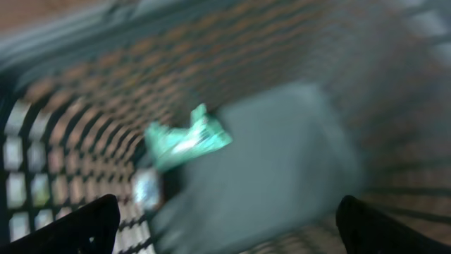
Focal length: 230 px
[INFO] approach-axis distance from the jaw tips to the green packet @ (177, 144): 10 inches
[INFO] lateral correction for the green packet @ (177, 144): left
